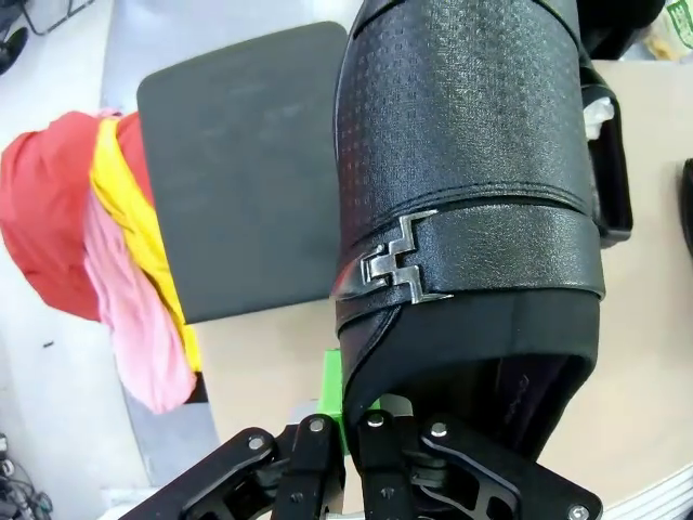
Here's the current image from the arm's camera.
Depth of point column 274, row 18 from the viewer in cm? 143.5 cm
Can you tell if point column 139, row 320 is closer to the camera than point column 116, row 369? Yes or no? yes
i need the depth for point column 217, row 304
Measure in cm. 36.3 cm
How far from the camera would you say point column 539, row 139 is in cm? 8.9 cm
